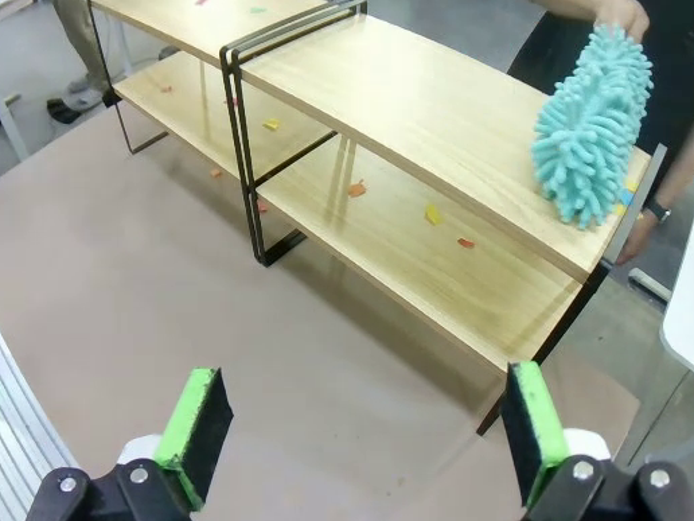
From the viewpoint of this photo, the spot at pixel column 631, row 362 is 1397 mm away.
The distance from the camera to the spot at pixel column 593, row 419 minus the distance to the spot at pixel column 615, row 212 comes out to 221 mm.
Weighing the spot at pixel column 484, row 380 against the spot at pixel column 38, row 35 for camera distance, the nearer is the spot at pixel column 484, row 380.
The camera is separated from the spot at pixel column 456, row 104 by 446 mm.
The distance from the camera to the spot at pixel column 312, row 177 is 639 mm.
Going straight from the spot at pixel column 593, row 419 to the spot at pixel column 484, row 380 covers 170 mm.
